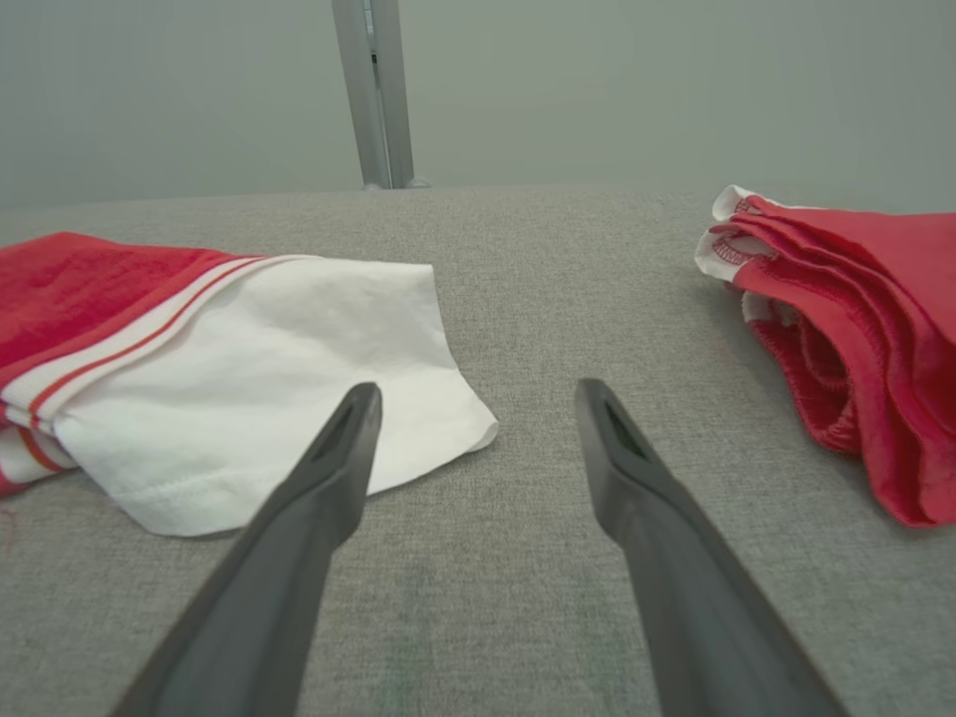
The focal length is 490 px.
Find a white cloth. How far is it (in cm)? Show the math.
Pixel: (187, 431)
Edge pixels: (93, 477), (442, 329)
Span in the image = √((442 − 93)² + (477 − 329)²) = 379 px
Physical span ≈ 12.1 cm
Depth = focal length × physical span / span in the image = 490 × 12.1 / 379 = 15.6 cm
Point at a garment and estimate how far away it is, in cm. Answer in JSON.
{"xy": [152, 364], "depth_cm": 15.6}
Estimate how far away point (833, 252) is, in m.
0.171
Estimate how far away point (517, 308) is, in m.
0.229
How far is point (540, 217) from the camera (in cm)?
30.2
